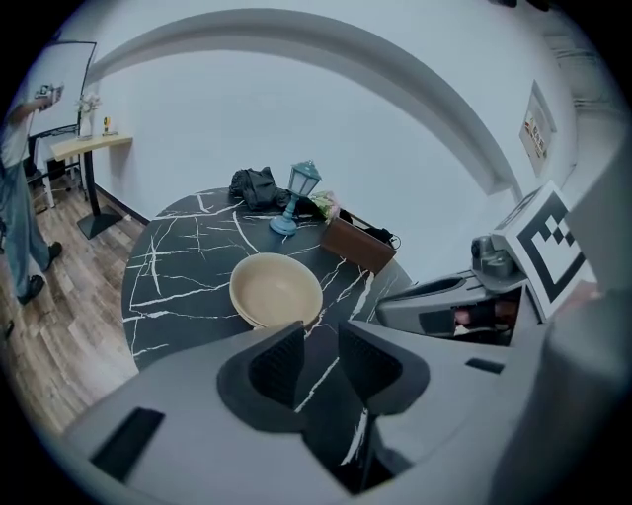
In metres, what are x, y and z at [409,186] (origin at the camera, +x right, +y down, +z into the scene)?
(0.447, -0.315, 0.630)

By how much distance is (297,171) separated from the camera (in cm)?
29.9

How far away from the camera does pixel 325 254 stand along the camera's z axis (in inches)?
15.47

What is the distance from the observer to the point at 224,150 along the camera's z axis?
1.897 feet

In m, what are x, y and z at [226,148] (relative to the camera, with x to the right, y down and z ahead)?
(-0.448, -0.503, 0.574)

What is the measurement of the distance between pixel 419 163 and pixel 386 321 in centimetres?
77.6

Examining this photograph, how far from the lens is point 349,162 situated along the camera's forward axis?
59.7 cm

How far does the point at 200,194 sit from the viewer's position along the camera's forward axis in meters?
0.344

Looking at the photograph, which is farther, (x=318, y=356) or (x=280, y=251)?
(x=280, y=251)

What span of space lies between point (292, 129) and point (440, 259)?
1.148 m

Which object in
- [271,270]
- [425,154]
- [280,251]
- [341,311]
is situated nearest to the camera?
[271,270]

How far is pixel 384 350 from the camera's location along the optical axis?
52mm

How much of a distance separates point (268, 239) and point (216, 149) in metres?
0.665

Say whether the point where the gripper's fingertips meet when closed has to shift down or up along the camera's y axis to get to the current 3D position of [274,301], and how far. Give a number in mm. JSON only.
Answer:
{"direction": "down", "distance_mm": 22}

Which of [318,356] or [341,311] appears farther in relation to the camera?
[341,311]

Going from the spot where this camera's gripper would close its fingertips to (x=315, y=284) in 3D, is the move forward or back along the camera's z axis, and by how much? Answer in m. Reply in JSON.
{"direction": "forward", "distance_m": 0.108}

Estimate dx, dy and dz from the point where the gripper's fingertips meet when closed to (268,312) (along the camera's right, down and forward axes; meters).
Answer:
(-0.078, 0.032, 0.082)

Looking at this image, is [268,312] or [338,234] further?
[338,234]

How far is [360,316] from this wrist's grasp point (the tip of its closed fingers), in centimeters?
19.5

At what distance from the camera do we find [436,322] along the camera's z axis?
0.303ft

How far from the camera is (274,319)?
7.42 inches

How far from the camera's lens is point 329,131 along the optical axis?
53.5 centimetres

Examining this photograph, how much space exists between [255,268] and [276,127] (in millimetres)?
665

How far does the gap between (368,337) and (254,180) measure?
464 millimetres

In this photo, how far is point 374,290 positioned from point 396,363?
34.6cm

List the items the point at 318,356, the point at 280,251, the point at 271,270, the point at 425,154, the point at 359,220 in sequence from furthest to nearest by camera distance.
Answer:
the point at 425,154 → the point at 359,220 → the point at 280,251 → the point at 271,270 → the point at 318,356

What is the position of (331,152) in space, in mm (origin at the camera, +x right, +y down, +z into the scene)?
(57, -432, 579)
